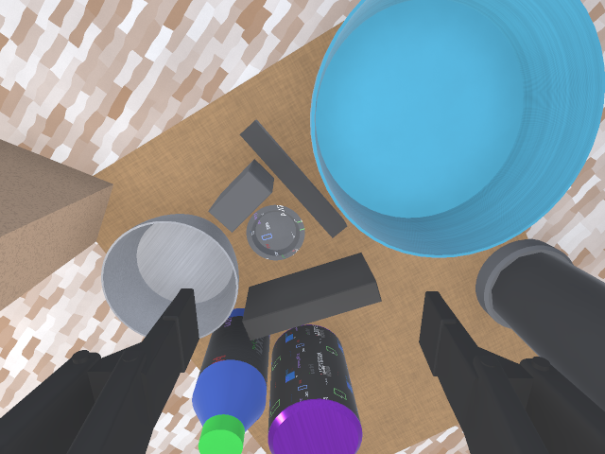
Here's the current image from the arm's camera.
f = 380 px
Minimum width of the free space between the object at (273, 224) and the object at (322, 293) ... 2.0 centimeters
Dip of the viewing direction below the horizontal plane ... 72°
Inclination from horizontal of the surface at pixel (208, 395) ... 60°
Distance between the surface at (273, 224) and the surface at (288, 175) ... 5.4 centimeters
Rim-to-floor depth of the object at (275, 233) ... 0.6 centimeters
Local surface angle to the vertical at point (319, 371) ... 0°
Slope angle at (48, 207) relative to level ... 90°
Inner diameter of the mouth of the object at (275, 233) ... 4.4 centimeters
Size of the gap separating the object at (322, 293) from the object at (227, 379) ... 0.8 centimeters
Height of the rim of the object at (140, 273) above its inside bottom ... 5.0 centimeters
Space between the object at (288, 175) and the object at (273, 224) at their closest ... 1.1 centimeters
